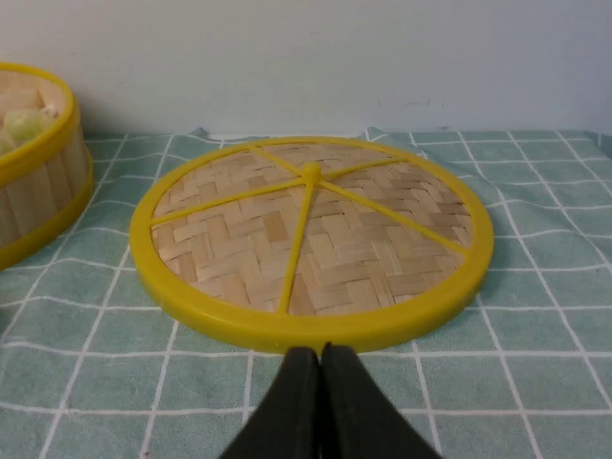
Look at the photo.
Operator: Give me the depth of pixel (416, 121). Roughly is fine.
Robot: around 56 centimeters
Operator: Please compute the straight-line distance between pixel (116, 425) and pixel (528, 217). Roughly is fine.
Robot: around 32 centimeters
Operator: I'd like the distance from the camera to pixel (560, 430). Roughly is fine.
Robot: around 28 centimeters
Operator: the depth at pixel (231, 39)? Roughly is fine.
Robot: around 52 centimeters
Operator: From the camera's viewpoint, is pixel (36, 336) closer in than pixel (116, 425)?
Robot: no
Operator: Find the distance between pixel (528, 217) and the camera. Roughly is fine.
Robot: around 44 centimeters
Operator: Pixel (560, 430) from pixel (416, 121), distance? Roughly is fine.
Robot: around 35 centimeters
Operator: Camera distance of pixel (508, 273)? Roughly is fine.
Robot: around 39 centimeters
